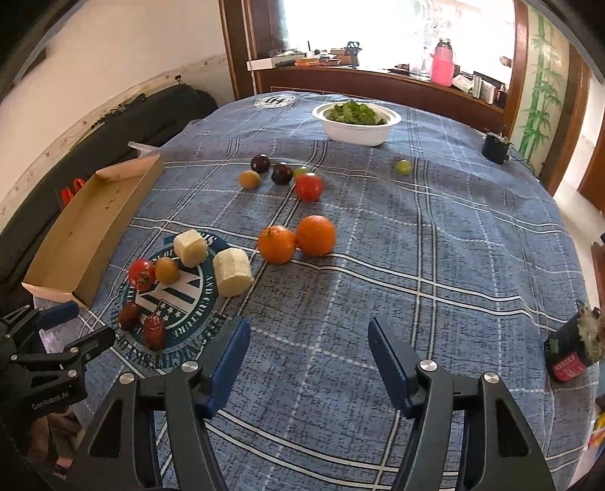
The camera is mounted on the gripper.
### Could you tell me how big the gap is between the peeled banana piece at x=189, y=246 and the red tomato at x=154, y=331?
5.7 centimetres.

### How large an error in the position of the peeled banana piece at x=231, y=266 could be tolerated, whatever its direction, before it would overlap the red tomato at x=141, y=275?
7.3 centimetres.

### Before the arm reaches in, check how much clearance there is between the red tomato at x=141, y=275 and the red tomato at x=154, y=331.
3.9 centimetres.

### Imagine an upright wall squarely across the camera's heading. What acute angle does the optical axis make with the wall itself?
42 degrees.

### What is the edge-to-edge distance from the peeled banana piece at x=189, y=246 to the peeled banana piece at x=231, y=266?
3.4 centimetres.

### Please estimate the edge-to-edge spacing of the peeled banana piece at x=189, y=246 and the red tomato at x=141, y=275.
2.6 centimetres.

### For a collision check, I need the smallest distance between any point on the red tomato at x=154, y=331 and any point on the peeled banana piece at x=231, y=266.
5.8 centimetres.

